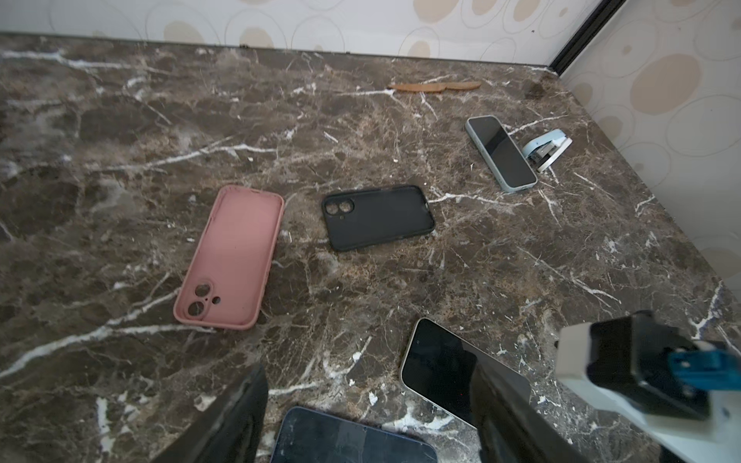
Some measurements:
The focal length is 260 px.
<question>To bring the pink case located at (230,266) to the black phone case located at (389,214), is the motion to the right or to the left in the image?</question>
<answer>right</answer>
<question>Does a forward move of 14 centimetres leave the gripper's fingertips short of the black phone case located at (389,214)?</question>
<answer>Yes</answer>
